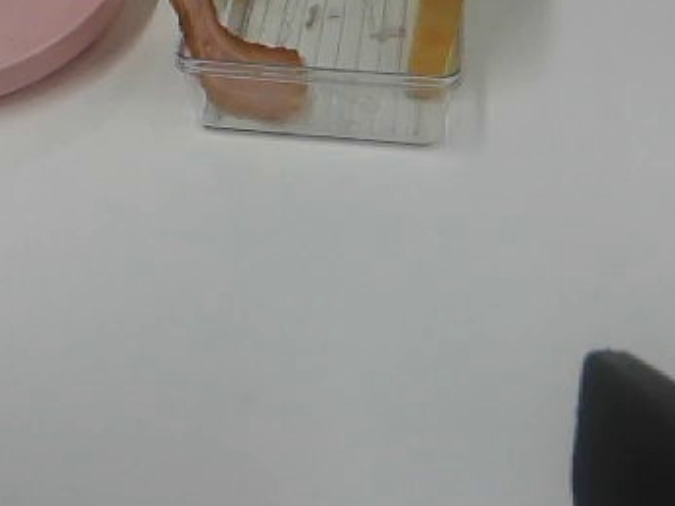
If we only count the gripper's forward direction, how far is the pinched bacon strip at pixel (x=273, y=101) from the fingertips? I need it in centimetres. 34.7 centimetres
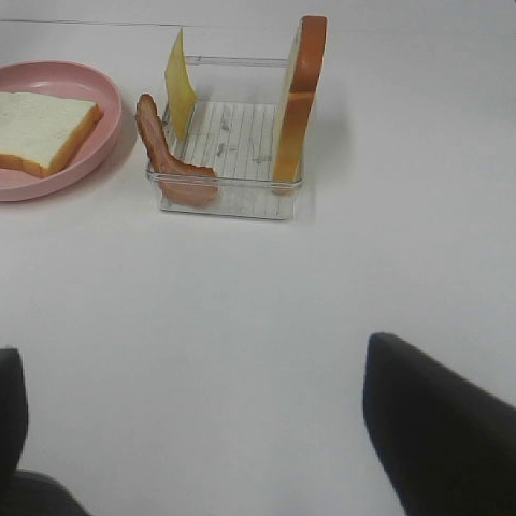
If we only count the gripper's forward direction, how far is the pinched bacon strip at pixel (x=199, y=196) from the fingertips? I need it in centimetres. 34.6 centimetres
